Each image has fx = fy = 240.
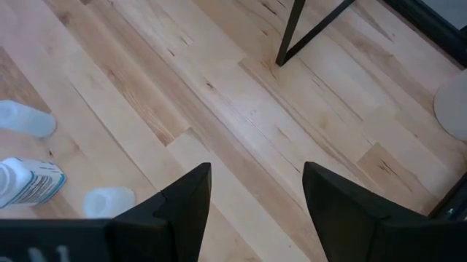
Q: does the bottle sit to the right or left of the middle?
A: left
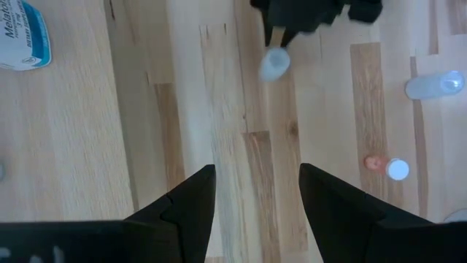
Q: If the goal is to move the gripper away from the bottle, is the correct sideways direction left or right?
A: left
